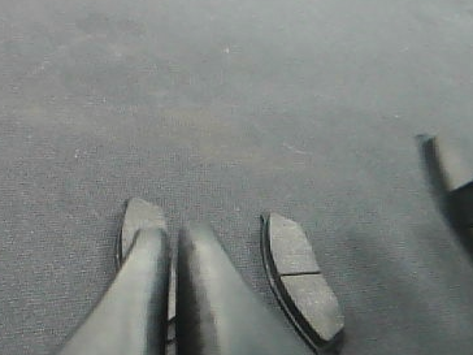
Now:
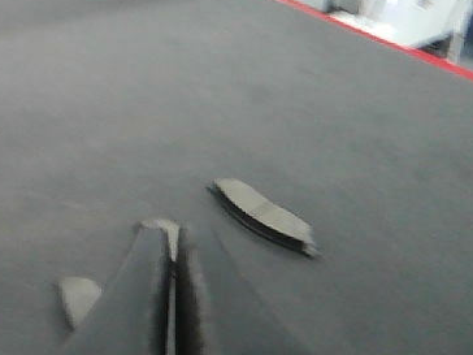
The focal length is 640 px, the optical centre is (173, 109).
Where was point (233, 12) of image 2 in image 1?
out of view
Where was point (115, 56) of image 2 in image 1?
[360, 15]
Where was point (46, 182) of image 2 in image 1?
[269, 117]
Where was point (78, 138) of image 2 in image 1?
[308, 85]
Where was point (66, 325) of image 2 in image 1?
[263, 258]
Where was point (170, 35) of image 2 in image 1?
[423, 10]
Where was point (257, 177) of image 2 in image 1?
out of view
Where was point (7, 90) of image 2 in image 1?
[248, 17]
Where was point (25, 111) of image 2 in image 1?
[262, 42]
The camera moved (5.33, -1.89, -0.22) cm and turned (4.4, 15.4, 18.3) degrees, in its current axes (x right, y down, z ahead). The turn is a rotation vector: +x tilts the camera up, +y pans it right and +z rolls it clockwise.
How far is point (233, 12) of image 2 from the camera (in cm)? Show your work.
Same point in image 1: out of view, so can't triangulate
Estimated depth ≈ 104.2 cm
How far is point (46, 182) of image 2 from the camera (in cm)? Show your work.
Same point in image 1: (269, 117)
Lens distortion: small
Corrected for the turn = (269, 117) rotated by (-4.4, -15.4, -18.3) degrees = (104, 162)
Parallax in x = 104 − 46 = 58 px
Pixels from centre = 104 − 173 = -69 px
Depth = (focal length × move right − pixels from centre × move ahead) / parallax = (640 × 5.33 − (-69) × (-0.22)) / 58 = (3411.2 − 15.18) / 58 = 3396.02 / 58 = 58.6 cm
